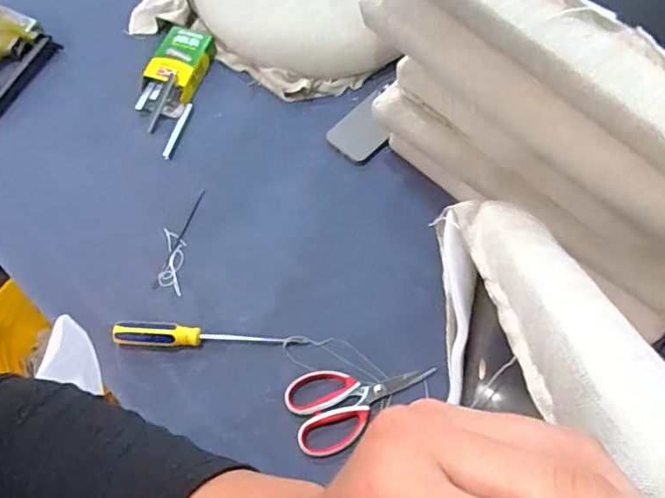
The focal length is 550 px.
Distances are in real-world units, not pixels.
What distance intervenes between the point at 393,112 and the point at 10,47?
0.685m

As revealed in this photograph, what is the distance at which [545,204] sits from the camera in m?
0.676

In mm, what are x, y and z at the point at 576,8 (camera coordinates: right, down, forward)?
(195, -193, 435)

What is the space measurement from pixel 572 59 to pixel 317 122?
48.9cm

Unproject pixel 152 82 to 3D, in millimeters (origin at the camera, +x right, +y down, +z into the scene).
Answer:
(-292, -272, 896)

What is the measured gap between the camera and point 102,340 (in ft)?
2.489

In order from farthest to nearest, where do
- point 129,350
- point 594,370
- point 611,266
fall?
point 129,350 → point 611,266 → point 594,370

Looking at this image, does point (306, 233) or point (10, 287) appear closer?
point (306, 233)

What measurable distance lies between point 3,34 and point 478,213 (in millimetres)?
891

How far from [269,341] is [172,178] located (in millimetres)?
313

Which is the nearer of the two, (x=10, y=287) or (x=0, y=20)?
(x=0, y=20)

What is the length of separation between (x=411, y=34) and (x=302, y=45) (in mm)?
344

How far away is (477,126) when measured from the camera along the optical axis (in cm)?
67.5

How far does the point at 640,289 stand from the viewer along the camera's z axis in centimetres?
62.9

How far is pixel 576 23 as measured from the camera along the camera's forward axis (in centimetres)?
43.3

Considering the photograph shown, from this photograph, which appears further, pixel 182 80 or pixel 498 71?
pixel 182 80

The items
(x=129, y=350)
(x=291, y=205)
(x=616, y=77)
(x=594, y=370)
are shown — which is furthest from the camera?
(x=291, y=205)

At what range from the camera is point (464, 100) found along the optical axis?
0.610 m

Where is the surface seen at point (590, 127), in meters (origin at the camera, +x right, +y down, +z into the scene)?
(0.224, -0.105, 0.472)

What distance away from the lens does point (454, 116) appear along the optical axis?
2.257 ft

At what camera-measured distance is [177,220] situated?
2.704 ft

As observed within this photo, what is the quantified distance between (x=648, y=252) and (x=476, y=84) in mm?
269

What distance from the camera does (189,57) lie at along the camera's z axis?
904 mm
